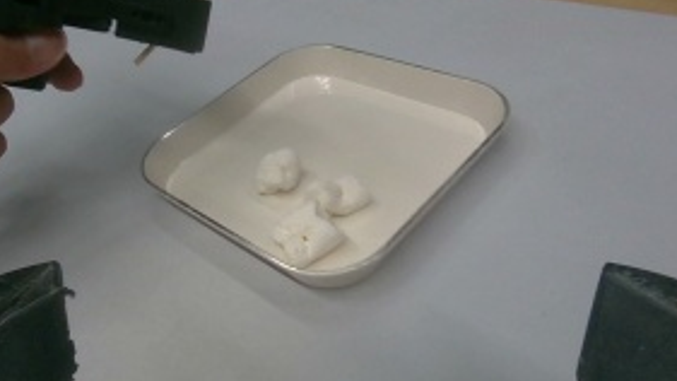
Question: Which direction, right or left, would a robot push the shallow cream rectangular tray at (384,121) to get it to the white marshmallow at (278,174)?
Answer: Left.

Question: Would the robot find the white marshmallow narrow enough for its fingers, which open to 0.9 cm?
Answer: No.

